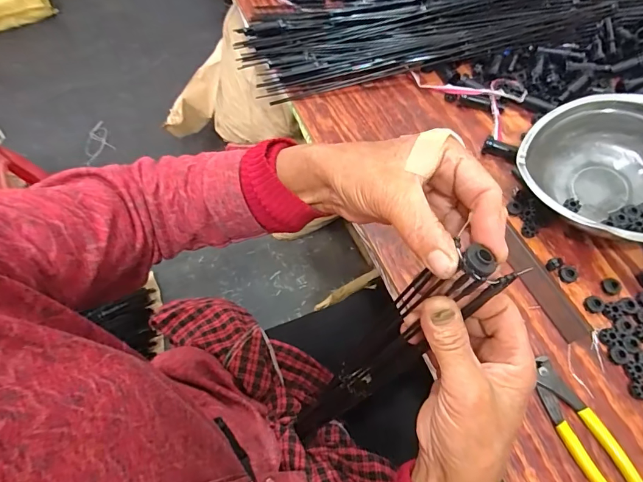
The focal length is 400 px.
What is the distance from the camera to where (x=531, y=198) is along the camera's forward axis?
50.1 centimetres

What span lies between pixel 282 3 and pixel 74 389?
72.4 cm

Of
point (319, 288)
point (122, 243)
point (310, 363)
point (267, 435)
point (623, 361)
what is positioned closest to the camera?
point (122, 243)

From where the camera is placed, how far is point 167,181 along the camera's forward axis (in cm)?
34.6

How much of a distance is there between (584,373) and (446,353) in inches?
11.12

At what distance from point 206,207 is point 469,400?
0.243 m

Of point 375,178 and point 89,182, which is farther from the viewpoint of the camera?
point 89,182

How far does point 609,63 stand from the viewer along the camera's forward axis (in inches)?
22.91

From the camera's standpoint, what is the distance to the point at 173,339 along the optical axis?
0.606m

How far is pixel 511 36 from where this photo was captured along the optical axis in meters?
0.609

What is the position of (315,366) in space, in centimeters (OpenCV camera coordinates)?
(-0.8, 19.0, 62.0)

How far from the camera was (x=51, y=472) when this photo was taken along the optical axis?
7.68 inches

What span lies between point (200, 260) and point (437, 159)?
49.55 inches

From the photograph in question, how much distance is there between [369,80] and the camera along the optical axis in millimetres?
628

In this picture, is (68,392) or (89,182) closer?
(68,392)

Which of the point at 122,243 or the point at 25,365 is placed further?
the point at 122,243

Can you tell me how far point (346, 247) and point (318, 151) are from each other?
111.9cm

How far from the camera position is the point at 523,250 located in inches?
18.91

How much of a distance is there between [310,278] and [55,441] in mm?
1133

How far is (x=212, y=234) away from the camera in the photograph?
1.186 feet

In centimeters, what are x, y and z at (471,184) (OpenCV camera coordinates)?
(9.0, -3.4, 23.6)

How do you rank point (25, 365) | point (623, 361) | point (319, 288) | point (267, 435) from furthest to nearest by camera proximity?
point (319, 288)
point (267, 435)
point (623, 361)
point (25, 365)

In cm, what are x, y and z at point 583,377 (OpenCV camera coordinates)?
(27.8, 14.4, 41.5)
